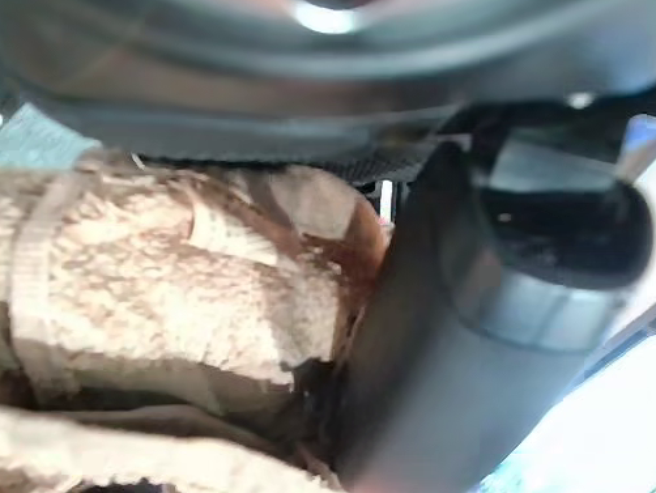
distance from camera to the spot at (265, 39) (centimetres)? 4.9 centimetres.
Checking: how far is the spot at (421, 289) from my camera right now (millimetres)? 61 millimetres.
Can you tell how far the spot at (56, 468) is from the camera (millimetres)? 78 millimetres.
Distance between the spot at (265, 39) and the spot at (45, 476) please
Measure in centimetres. 9.6 centimetres.
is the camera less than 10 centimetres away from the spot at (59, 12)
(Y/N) Y.
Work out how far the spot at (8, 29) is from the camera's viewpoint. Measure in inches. 2.0 inches.
